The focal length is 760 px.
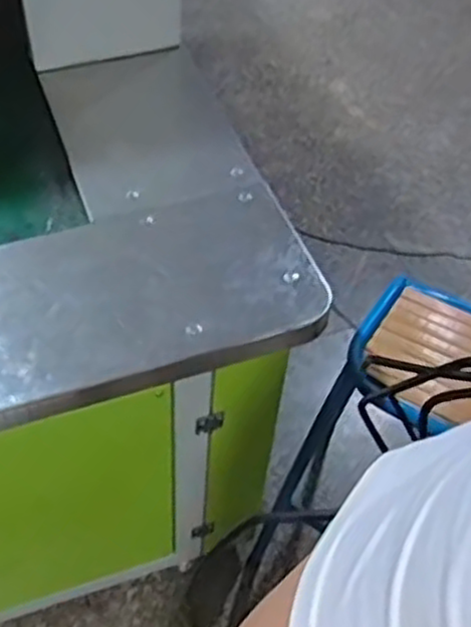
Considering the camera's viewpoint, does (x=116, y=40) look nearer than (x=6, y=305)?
No

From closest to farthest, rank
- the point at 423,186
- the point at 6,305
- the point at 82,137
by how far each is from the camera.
the point at 6,305 < the point at 82,137 < the point at 423,186

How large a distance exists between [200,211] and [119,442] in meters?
0.448

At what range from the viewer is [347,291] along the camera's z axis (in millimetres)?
1886

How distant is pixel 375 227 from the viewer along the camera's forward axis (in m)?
2.078

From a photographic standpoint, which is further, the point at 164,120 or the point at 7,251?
the point at 164,120

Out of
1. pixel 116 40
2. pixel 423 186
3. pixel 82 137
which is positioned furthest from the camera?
pixel 423 186

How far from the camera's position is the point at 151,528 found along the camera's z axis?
135.3 centimetres

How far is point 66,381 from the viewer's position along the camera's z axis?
2.717 feet

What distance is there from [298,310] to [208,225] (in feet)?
0.575

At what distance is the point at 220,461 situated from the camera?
1365 mm

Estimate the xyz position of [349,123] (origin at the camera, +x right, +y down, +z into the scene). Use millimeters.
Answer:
(356, -593, 2386)

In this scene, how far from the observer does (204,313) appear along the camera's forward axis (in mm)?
912

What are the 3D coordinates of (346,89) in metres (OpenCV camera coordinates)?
(0.367, -0.740, 2.522)

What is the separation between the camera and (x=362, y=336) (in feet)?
3.513

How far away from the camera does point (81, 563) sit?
1.342 m

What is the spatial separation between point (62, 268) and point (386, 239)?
126.8 cm

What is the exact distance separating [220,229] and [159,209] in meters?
0.088

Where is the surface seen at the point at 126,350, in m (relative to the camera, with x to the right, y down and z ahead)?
(-0.125, 0.042, 0.863)

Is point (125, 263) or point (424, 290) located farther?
point (424, 290)

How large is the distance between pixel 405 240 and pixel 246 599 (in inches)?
40.43

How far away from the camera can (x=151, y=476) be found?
4.279 ft

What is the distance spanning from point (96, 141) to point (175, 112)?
142mm
